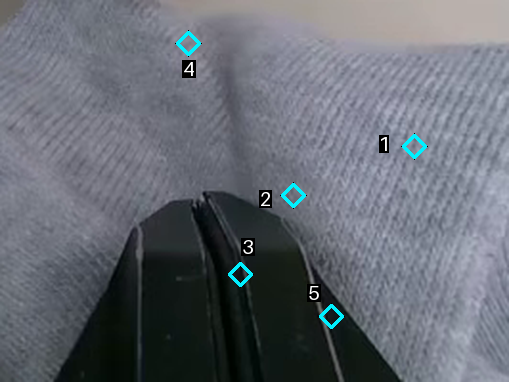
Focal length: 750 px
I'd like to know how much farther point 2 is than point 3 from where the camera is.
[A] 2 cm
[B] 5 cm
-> [A]
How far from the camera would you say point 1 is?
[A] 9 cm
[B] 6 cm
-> [A]
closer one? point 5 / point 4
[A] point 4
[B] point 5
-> [B]
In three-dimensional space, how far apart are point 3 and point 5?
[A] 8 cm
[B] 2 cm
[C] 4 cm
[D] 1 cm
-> [D]
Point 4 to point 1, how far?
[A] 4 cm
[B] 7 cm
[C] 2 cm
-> [A]
